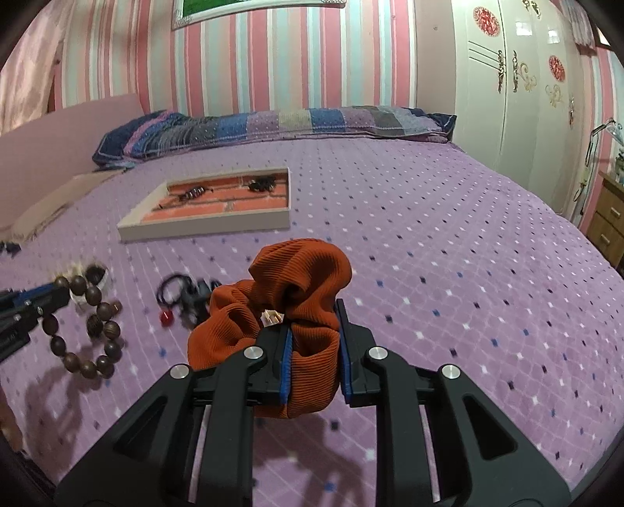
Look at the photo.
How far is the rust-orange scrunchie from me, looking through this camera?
9.0 cm.
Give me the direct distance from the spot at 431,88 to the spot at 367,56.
52.9 cm.
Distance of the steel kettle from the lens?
I can't see the steel kettle here.
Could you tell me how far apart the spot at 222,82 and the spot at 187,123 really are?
51.2 cm.
